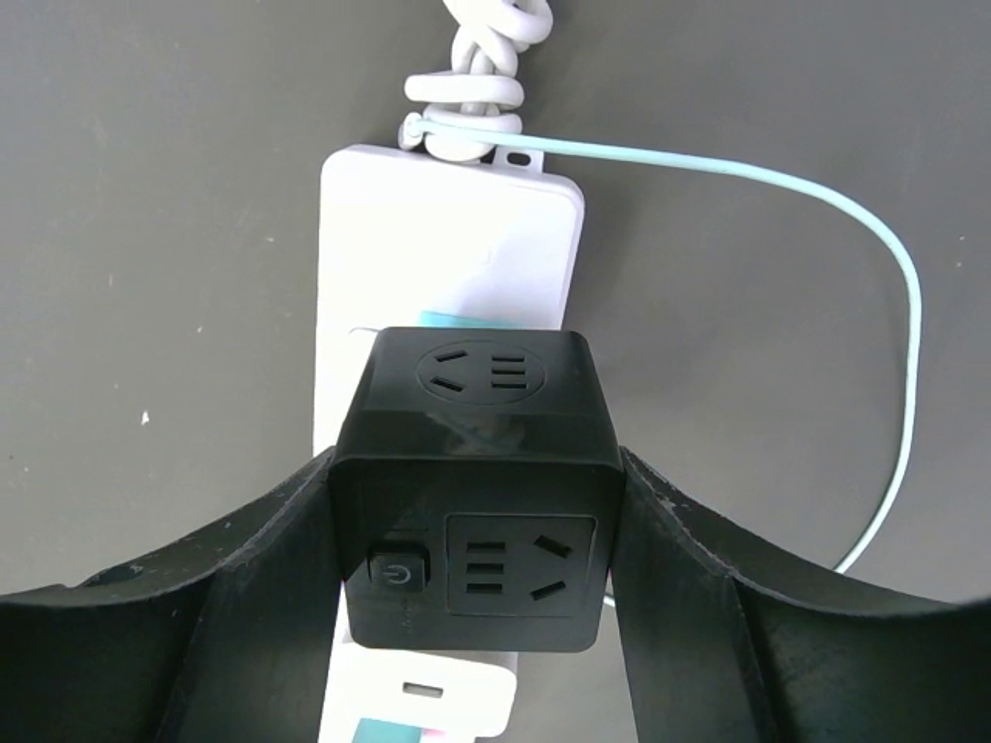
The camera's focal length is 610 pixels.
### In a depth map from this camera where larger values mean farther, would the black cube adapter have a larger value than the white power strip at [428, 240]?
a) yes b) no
b) no

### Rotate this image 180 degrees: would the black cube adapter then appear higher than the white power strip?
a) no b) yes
b) yes

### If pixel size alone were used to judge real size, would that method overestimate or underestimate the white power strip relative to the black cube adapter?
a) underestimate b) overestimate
a) underestimate

